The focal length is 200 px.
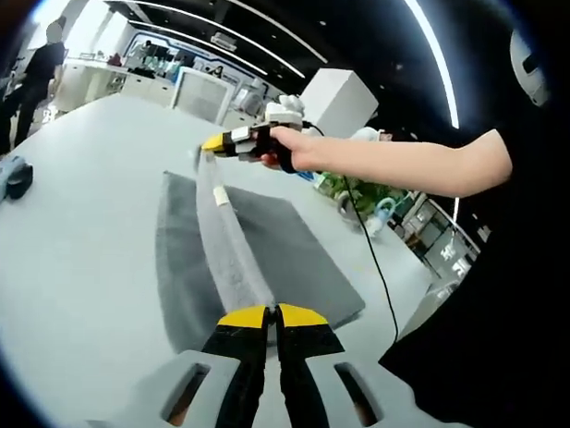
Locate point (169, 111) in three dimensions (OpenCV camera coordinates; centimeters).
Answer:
(-54.5, -49.1, 71.8)

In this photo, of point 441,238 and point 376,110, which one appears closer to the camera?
point 376,110

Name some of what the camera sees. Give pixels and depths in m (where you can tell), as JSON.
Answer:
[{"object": "black cable", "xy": [377, 269]}, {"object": "grey towel", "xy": [280, 250], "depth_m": 0.349}, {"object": "white table", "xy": [77, 241]}]

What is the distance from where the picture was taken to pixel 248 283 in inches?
5.07

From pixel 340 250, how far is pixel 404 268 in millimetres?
565

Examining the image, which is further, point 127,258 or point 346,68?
point 346,68

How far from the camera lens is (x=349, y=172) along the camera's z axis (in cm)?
28.1

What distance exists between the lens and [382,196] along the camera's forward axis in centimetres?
82.9

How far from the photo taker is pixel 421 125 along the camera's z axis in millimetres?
2830

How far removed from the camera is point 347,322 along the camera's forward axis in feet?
0.953

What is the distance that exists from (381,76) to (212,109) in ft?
10.001

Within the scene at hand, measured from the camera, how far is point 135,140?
1.154 ft

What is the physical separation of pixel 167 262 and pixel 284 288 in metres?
0.166

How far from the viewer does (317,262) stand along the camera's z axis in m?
0.395

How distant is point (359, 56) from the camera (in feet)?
7.475

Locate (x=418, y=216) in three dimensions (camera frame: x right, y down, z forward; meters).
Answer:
(4.691, 0.084, 5.745)

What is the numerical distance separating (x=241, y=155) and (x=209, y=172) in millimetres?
115

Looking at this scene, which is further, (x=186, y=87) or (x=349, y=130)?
(x=349, y=130)
